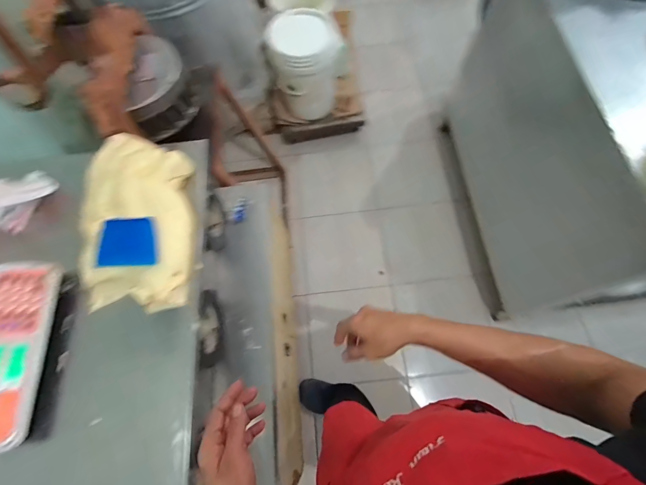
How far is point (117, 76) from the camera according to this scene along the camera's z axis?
78.7cm

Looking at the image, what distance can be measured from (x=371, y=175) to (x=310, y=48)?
71.4cm

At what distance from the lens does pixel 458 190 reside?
1.745m

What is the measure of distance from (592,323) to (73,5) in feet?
6.687

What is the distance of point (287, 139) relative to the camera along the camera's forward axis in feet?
5.892

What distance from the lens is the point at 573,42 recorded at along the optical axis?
33.00 inches

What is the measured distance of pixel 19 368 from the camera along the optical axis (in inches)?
23.22

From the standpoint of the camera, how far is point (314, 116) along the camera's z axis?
1705mm

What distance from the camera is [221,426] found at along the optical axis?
1.421ft

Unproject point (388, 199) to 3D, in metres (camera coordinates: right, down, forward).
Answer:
(0.385, -0.254, 1.851)

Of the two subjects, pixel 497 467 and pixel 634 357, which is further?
pixel 634 357

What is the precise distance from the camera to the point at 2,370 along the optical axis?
0.578 meters

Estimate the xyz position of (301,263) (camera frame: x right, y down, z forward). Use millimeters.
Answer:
(-97, 94, 1487)

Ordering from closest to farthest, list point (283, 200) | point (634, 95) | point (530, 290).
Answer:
point (634, 95) → point (530, 290) → point (283, 200)

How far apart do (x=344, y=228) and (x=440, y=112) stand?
93.1 cm

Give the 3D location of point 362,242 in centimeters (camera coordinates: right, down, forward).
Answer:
(18.8, -0.2, 150.2)

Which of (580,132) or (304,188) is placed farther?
(304,188)

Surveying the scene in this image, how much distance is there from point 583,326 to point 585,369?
1353 mm

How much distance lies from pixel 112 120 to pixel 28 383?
58.2 centimetres

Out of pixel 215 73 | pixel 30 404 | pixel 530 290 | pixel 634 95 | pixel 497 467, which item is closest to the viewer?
pixel 497 467

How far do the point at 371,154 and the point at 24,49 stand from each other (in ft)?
4.659

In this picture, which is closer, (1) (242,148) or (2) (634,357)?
(2) (634,357)

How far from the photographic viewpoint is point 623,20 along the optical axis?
29.60 inches
